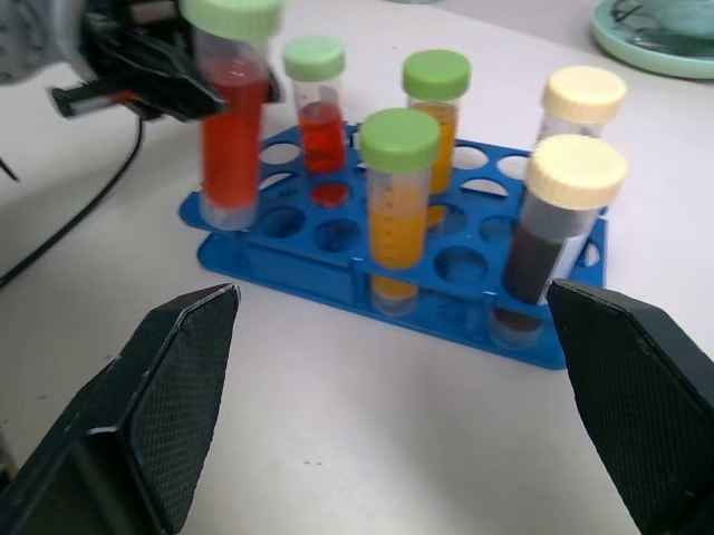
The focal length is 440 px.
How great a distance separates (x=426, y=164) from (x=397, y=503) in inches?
5.79

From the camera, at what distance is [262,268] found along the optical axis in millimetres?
263

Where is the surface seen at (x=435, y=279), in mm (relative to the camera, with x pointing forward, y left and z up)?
(218, -40, -6)

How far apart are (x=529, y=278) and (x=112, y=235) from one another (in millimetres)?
283

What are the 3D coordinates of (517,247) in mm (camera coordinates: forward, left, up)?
(192, -71, 8)

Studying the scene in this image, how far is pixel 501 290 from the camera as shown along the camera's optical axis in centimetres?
21.2

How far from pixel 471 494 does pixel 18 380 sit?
252 millimetres

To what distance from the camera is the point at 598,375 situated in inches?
3.16

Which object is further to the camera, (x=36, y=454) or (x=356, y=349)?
(x=356, y=349)

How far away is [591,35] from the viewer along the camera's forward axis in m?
0.493

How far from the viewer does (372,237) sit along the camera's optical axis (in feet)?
0.728

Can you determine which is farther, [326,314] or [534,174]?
[326,314]

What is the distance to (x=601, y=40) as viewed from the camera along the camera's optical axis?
461 mm

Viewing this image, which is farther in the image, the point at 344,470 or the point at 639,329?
the point at 344,470

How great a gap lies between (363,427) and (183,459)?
0.159 metres

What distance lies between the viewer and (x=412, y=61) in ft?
0.754

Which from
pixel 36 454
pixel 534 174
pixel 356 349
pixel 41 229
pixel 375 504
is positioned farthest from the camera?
pixel 41 229

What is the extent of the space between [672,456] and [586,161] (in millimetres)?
122

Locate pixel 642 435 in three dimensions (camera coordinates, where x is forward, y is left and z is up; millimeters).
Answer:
(69, -45, -26)

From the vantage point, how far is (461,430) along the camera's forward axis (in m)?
0.213

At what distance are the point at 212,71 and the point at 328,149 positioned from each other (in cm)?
9.9

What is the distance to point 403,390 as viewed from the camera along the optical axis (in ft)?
0.753

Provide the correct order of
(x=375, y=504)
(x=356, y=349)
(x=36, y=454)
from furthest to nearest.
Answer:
1. (x=356, y=349)
2. (x=375, y=504)
3. (x=36, y=454)
